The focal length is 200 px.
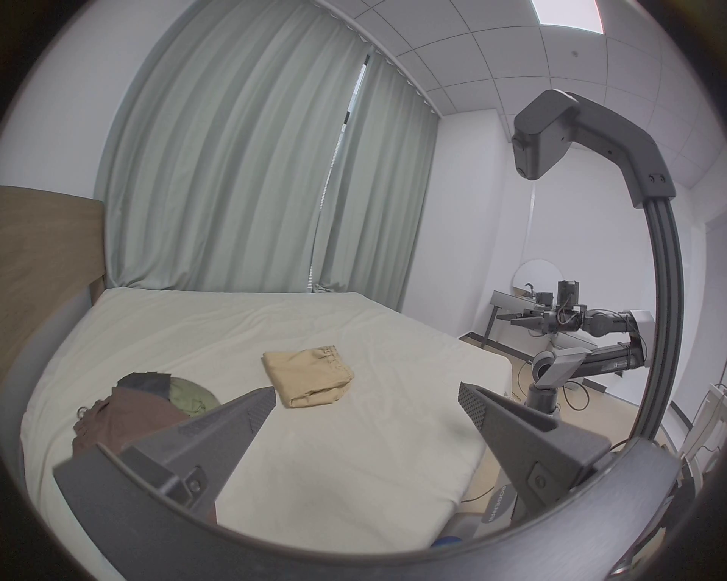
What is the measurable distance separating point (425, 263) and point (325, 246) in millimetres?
1299

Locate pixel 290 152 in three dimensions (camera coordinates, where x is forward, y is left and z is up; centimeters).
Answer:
(114.1, 50.6, 96.2)

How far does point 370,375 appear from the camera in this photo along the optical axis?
66.7cm

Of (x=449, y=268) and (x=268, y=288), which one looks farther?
(x=449, y=268)

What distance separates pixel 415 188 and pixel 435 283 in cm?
115.1

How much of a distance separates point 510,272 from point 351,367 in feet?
8.39

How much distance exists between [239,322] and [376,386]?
0.66 metres

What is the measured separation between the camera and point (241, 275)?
3.962 ft

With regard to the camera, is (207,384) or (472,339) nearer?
(207,384)

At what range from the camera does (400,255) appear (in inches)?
90.15

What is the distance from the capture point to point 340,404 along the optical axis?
1.660 ft

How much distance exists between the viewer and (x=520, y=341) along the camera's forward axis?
2.05m

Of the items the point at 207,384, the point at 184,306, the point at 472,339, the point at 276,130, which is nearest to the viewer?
the point at 207,384

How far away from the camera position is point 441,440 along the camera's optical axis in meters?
0.42

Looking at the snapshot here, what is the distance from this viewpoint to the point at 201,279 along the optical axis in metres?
1.03

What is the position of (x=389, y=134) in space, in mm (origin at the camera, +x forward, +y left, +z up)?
(1641, -258, 1569)

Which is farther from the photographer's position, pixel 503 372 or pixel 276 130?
pixel 276 130

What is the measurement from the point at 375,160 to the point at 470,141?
55.33 inches

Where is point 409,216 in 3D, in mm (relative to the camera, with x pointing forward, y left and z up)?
(2189, -537, 871)

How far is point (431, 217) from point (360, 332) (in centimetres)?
187.5

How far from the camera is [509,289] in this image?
7.312ft

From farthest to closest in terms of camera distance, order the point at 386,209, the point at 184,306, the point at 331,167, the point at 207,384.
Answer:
the point at 386,209 > the point at 331,167 > the point at 184,306 > the point at 207,384

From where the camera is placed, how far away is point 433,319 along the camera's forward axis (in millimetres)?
2288
